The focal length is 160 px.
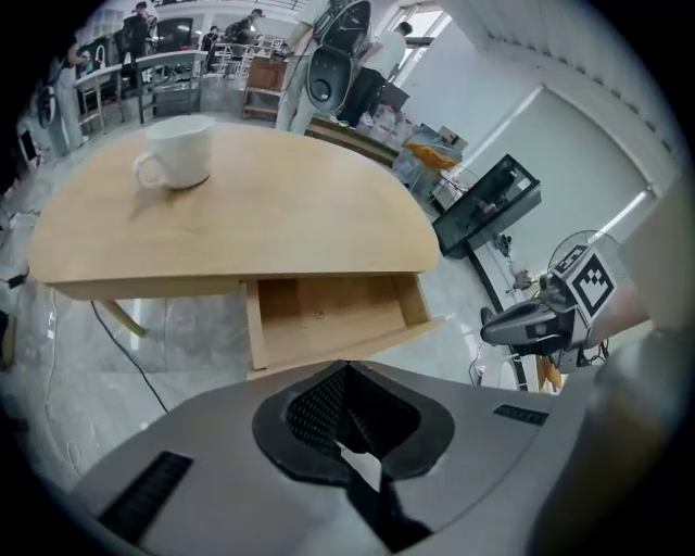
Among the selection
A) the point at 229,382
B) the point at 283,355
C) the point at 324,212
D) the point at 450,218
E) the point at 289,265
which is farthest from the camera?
the point at 450,218

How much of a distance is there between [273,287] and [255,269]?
11.3 centimetres

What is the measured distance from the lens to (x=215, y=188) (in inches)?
8.14

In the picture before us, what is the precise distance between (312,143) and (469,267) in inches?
83.61

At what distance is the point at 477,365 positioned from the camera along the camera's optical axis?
3.322ft

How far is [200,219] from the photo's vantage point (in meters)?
0.17

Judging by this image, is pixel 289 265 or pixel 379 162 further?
pixel 379 162

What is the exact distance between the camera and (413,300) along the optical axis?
0.39 m

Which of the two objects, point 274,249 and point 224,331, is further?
point 224,331

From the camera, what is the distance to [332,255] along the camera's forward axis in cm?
24.6

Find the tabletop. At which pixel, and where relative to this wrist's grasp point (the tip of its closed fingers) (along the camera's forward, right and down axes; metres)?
(252, 196), offset (0.123, -0.167, -0.187)

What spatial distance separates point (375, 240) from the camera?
311 millimetres

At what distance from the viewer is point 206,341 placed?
17.70 inches

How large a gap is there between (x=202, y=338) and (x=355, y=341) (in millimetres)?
552

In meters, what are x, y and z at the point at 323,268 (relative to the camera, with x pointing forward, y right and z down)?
(0.227, -0.036, -0.012)

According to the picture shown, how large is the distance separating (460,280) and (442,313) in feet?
2.08

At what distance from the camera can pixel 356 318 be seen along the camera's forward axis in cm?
34.1

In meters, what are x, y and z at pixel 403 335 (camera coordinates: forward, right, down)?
(0.289, 0.102, 0.108)
